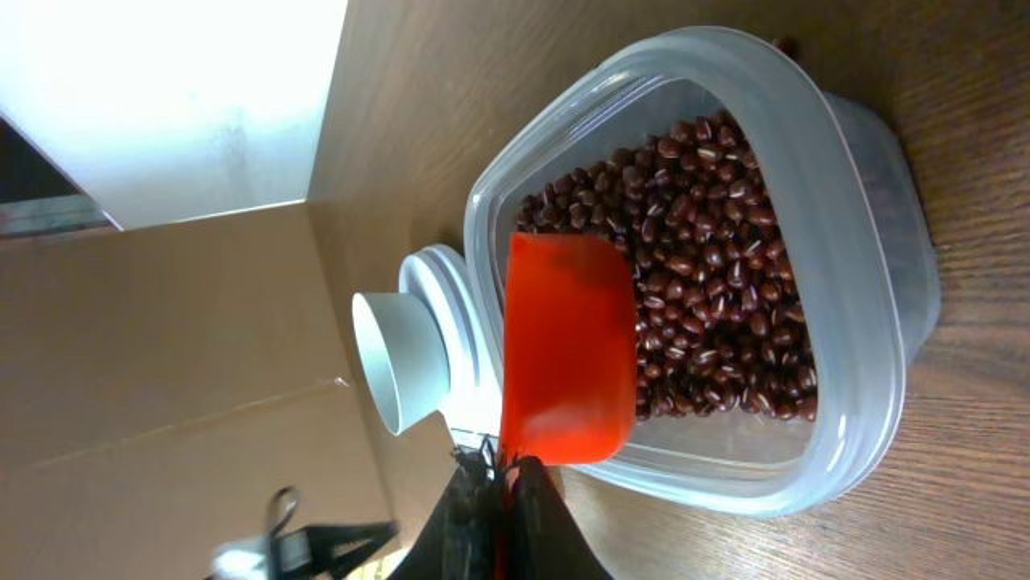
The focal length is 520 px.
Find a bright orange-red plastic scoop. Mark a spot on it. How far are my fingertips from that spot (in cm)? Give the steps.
Where the fingertips would meet: at (509, 480), depth ~ 9.5 cm
Bright orange-red plastic scoop: at (570, 311), depth ~ 12.0 cm
Forward = object depth - fingertip depth = 12.0 - 9.5 = 2.5 cm
Right of the fingertips ~ 1.4 cm
Down from the fingertips ~ -3.0 cm
Straight-line distance = sqrt(forward**2 + right**2 + down**2) = sqrt(2.5**2 + 1.4**2 + (-3.0)**2) = 4.1 cm
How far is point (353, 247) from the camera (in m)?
0.852
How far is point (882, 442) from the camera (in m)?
0.099
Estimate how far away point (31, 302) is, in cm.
97.1
